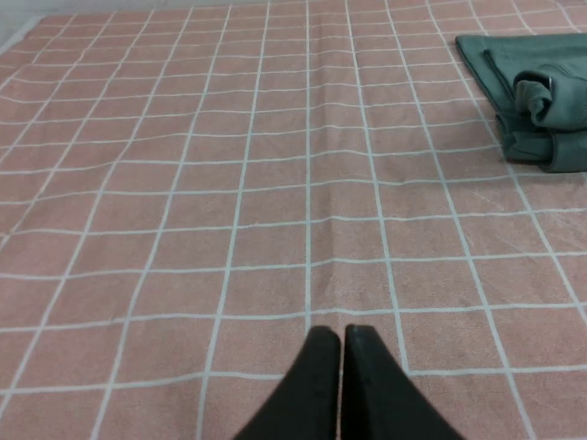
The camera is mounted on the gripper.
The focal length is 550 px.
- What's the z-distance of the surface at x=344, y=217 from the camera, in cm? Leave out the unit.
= 35.3
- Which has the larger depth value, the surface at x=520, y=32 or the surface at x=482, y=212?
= surface at x=520, y=32
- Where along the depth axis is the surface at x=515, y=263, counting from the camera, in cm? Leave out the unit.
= 31.0
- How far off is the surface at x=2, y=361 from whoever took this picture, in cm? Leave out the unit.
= 28.7
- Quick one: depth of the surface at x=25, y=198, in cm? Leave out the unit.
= 40.2
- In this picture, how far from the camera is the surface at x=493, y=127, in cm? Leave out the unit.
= 42.9
